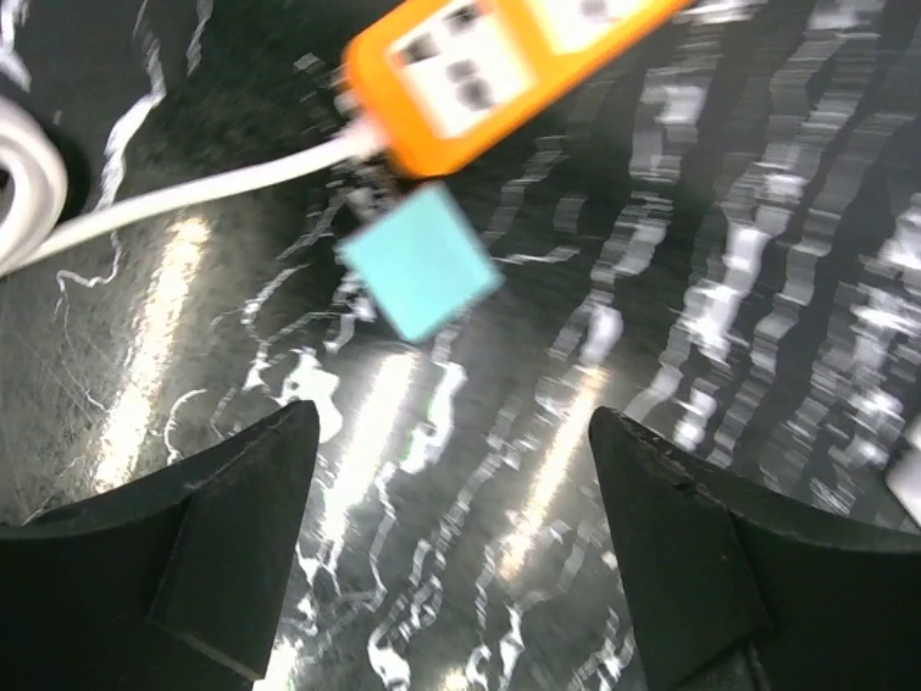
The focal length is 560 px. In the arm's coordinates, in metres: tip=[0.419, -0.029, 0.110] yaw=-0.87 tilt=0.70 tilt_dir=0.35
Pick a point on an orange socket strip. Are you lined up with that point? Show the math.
Orange socket strip: pixel (449, 75)
Where the gripper would land, going straight down: (398, 353)
Gap right in the picture ≈ 0.011 m
Gap up in the picture ≈ 0.099 m
Picture right, in the arm's axes = (cos(yaw), sin(yaw)) = (cos(-0.87), sin(-0.87)) = (0.645, -0.764)
Picture up, in the arm's axes = (-sin(yaw), cos(yaw)) = (0.764, 0.645)
Move = gap right × picture right + gap up × picture up = 0.011 × (0.645, -0.764) + 0.099 × (0.764, 0.645) = (0.083, 0.055) m
Goal = tip + move = (0.419, -0.029) + (0.083, 0.055) = (0.502, 0.026) m
Length of the move = √(0.083² + 0.055²) = 0.100 m
Lined up (within 0.02 m)? 0.100 ≥ 0.02, so no
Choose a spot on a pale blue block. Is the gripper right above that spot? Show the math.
Pale blue block: pixel (420, 259)
Where the gripper would land, going straight down: (398, 353)
Gap right in the picture ≈ 0.003 m
Gap up in the picture ≈ 0.039 m
Picture right, in the arm's axes = (cos(yaw), sin(yaw)) = (cos(-0.87), sin(-0.87)) = (0.645, -0.764)
Picture up, in the arm's axes = (-sin(yaw), cos(yaw)) = (0.764, 0.645)
Move = gap right × picture right + gap up × picture up = 0.003 × (0.645, -0.764) + 0.039 × (0.764, 0.645) = (0.032, 0.023) m
Goal = tip + move = (0.419, -0.029) + (0.032, 0.023) = (0.451, -0.006) m
Length of the move = √(0.032² + 0.023²) = 0.039 m
Lined up (within 0.02 m)? 0.039 ≥ 0.02, so no
